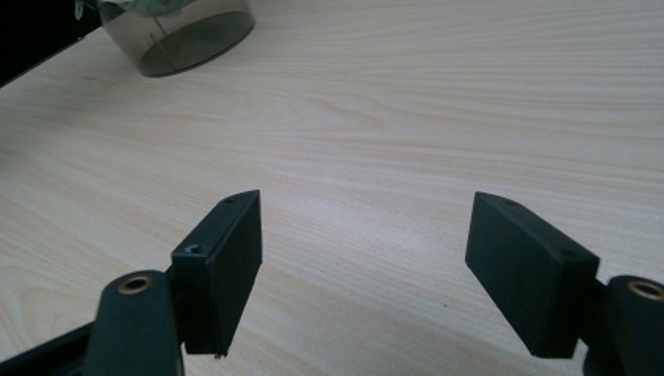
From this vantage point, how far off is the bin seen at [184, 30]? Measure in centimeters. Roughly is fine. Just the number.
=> 32
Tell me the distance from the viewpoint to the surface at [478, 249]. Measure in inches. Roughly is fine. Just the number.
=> 4
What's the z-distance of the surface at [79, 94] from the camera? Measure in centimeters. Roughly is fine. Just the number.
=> 37
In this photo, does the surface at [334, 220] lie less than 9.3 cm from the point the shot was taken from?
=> No.
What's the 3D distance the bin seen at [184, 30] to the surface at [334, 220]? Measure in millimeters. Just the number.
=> 269
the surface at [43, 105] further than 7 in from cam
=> Yes.
